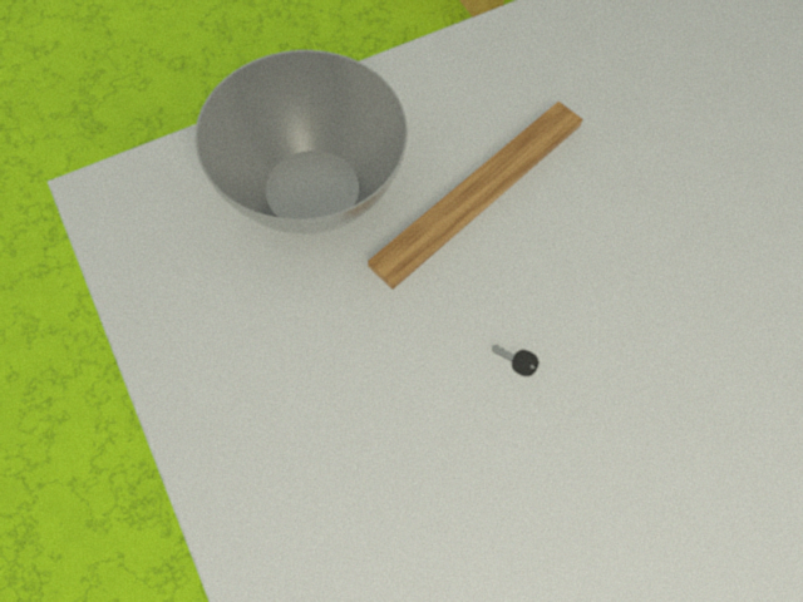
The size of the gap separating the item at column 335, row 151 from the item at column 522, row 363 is 15.5 centimetres.
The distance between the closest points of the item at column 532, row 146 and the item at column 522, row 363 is 9.7 centimetres.
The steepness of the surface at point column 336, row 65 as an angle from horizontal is 80 deg.
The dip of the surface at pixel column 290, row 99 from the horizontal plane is 63 deg.
